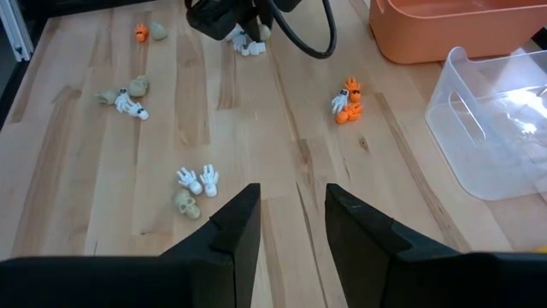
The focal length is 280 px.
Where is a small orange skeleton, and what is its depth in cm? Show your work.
Pixel: (348, 114)
Edges: (332, 101), (359, 99)
Span in pixels = √((359 − 332)² + (101 − 99)²) = 27 px
Real span ≈ 3.4 cm
Depth = focal length × real span / span in pixels = 280 × 3.4 / 27 = 35.3 cm
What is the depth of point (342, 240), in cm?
8.6
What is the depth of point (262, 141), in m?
0.323
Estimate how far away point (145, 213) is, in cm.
28.7
